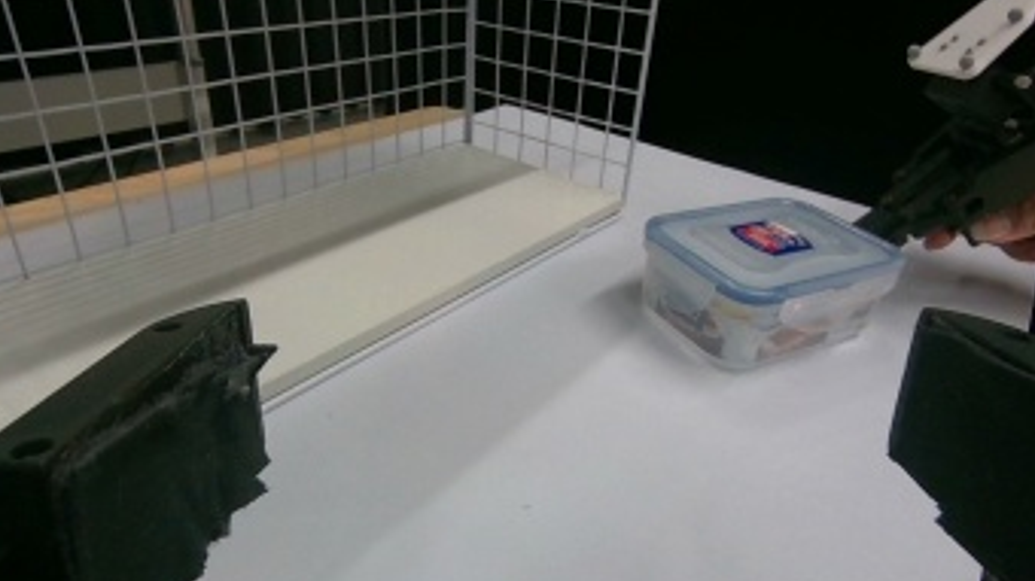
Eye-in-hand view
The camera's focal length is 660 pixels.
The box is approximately 0.133 m in width.
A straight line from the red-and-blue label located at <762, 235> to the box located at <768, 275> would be 0.044 m long.
